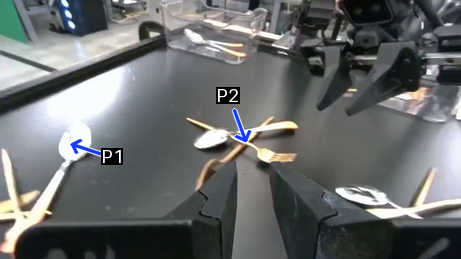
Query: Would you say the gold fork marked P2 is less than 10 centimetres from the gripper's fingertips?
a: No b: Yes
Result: a
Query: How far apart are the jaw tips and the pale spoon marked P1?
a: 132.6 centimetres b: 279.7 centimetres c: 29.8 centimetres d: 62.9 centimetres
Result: c
